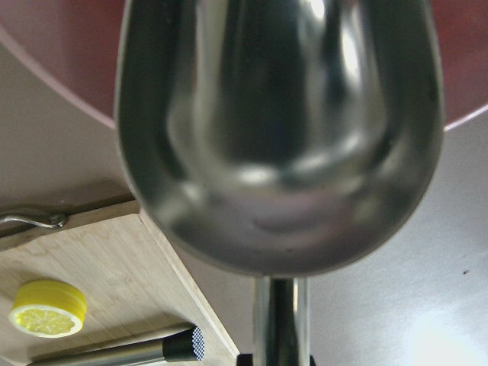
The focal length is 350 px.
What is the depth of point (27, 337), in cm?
36.0
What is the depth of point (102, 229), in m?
0.27
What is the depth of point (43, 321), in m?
0.30
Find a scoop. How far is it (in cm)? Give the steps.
Pixel: (280, 122)
Opposite edges: (120, 148), (439, 148)
Size in the image = 439 - 120 = 319 px
Real size ~ 12.1 cm
Depth = focal length * real size / size in the image = 350 * 12.1 / 319 = 13.3 cm
